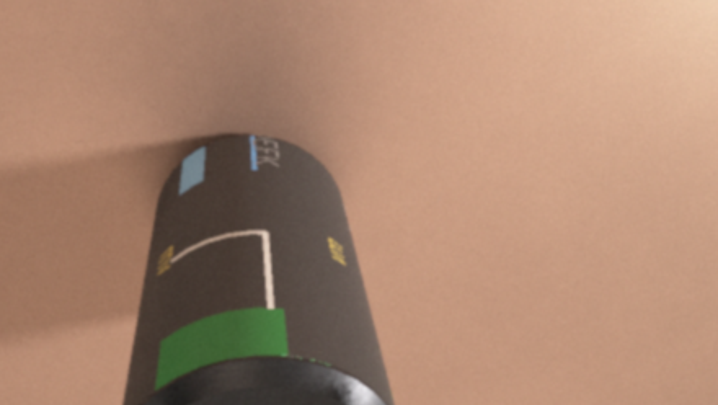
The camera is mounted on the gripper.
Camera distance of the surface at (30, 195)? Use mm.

263 millimetres

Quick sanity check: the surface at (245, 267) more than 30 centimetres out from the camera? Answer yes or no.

No

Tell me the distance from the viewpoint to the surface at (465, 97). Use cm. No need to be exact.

27 centimetres

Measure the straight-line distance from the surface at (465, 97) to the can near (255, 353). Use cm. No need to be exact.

14 centimetres

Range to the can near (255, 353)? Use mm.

161 millimetres

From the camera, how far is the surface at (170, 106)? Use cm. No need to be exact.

25 centimetres

